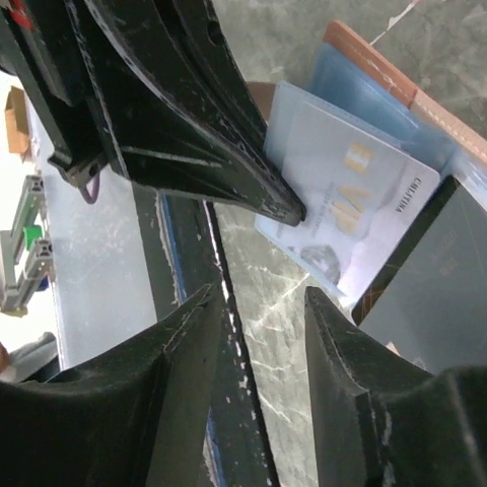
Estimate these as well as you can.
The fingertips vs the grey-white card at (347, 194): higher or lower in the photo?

lower

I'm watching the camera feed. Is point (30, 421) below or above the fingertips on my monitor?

below

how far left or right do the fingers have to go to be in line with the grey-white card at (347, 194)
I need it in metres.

0.033 metres to the right

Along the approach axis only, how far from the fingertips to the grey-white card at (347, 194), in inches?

around 1.6 inches

